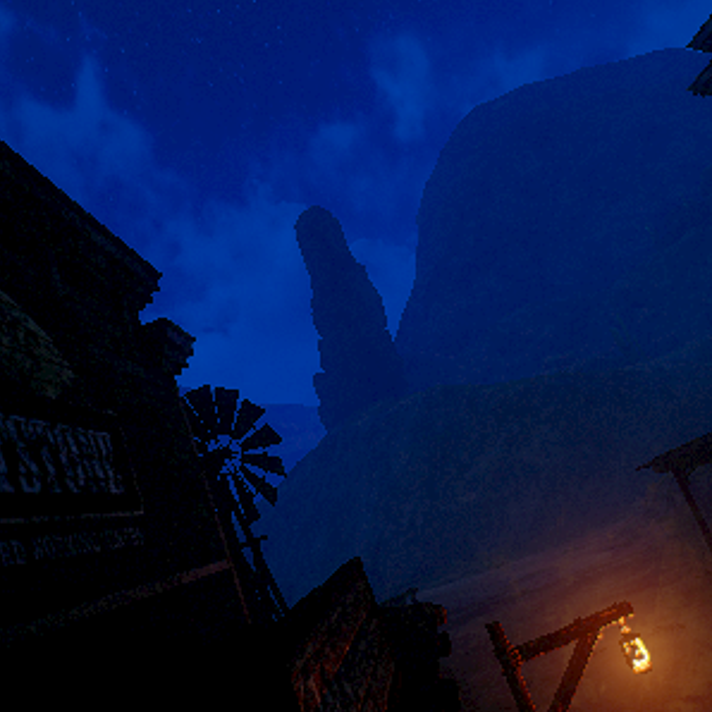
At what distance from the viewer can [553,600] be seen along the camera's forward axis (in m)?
28.8

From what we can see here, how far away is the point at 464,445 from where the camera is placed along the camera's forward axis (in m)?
57.4

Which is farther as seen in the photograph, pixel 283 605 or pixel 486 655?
pixel 486 655

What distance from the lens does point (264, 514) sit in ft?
259

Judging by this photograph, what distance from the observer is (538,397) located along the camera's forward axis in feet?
182

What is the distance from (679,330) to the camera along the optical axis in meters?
76.4

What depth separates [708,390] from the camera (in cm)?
5514

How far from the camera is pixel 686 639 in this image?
18.4 metres

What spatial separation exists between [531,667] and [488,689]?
1.32 meters

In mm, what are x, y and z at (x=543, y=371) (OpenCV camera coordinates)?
(19526, 1351, 81263)

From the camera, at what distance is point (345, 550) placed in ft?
210

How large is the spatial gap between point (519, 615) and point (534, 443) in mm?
25215

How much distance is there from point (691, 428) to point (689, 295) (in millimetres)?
30670

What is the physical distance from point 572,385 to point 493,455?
8.36 meters

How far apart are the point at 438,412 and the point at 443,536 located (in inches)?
516

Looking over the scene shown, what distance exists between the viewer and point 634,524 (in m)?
38.4

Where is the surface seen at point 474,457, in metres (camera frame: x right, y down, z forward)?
(8.31, 6.99, 55.40)

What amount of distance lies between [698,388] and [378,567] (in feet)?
85.3

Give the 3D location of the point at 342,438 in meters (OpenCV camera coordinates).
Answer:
(-1.36, 7.84, 76.02)
